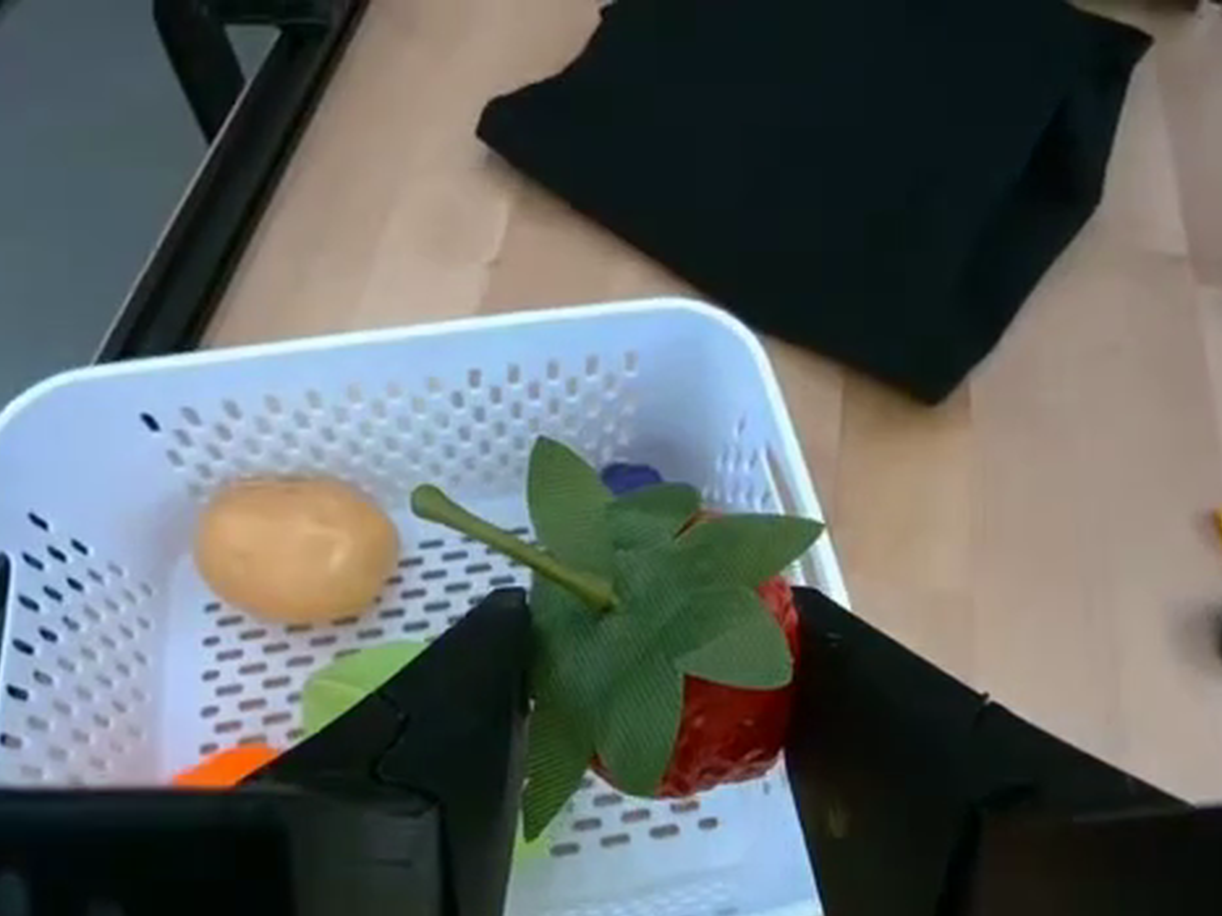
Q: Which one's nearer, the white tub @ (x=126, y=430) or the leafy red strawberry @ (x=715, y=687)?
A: The leafy red strawberry
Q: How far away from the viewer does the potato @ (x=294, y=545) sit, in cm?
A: 23.8 cm
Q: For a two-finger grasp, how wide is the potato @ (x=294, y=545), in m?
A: 0.058 m
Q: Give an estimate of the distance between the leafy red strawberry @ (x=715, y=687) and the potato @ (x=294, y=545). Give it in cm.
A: 17.9 cm
